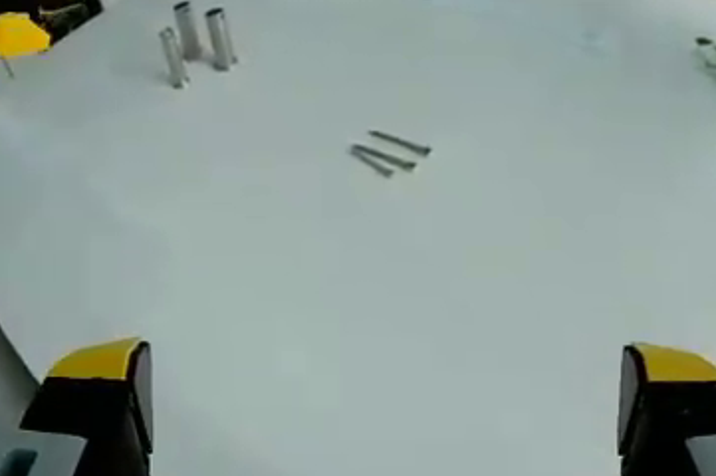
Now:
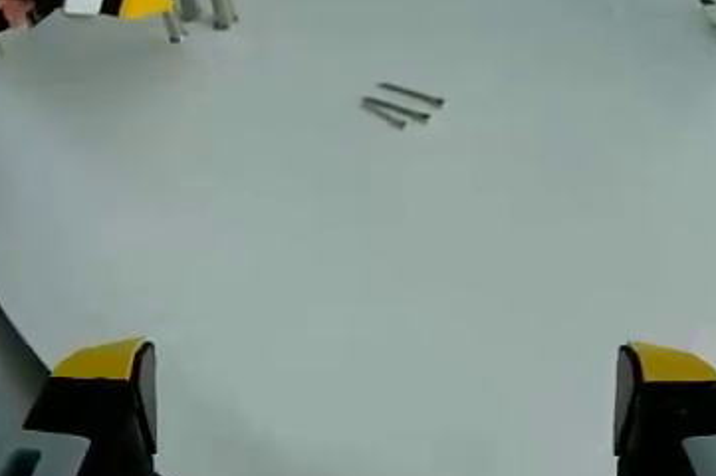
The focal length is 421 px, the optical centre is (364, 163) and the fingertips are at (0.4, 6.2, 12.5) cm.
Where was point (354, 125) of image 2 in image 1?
[343, 172]
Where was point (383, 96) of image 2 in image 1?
[372, 143]
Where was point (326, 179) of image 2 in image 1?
[314, 223]
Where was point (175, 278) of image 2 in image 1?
[170, 308]
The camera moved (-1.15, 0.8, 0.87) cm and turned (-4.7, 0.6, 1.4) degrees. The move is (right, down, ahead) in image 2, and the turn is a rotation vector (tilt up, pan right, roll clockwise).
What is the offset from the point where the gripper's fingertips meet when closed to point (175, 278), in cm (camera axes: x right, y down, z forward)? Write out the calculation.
Same point in image 1: (170, 308)
Lens distortion: too large to triangulate
Estimated depth ≈ 22.4 cm
Right of the camera ≈ -11.1 cm
Down from the camera ≈ 6.8 cm
From the fingertips = (right, down, depth) − fingertips = (-11.1, 6.8, 22.4) − (0.4, 6.2, 12.5) = (-11.5, 0.6, 9.9) cm
If I closed now, would that point be between the fingertips? no
